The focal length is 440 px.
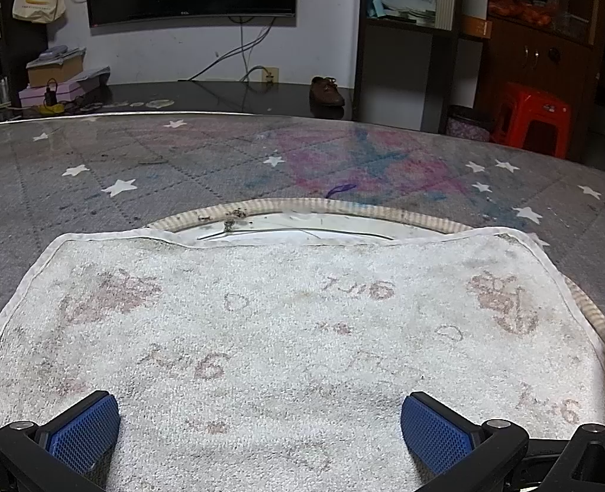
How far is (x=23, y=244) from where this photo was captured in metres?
0.225

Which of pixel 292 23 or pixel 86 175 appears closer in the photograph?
pixel 86 175

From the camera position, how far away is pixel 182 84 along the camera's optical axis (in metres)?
2.030

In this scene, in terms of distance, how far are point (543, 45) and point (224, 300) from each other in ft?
7.635

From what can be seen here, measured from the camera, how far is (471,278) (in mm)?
224

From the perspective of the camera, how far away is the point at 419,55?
1.867 metres

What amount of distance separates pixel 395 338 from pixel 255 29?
2073 millimetres

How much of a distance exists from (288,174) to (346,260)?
0.105 m

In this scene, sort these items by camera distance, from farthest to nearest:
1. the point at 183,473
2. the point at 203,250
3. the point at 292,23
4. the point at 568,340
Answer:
the point at 292,23 → the point at 203,250 → the point at 568,340 → the point at 183,473

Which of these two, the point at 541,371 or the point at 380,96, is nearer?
the point at 541,371

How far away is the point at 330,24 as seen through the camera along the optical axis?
6.268 feet

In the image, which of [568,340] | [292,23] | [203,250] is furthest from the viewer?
[292,23]

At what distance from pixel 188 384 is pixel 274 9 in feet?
6.757

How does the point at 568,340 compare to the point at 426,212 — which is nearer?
the point at 568,340

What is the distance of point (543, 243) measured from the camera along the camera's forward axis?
0.264 meters

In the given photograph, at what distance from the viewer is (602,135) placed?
130.54 inches

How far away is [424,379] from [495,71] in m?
2.151

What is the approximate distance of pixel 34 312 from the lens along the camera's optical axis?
0.575 feet

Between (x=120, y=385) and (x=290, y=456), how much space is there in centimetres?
7.0

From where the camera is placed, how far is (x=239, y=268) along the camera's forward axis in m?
0.219

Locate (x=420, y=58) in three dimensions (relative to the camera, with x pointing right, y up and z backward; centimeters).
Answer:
(55.8, 87.0, -187.4)

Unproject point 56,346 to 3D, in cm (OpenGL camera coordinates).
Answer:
(-10.4, -4.1, -16.4)

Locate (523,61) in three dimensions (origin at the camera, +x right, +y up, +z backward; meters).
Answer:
(1.105, 0.933, -1.866)
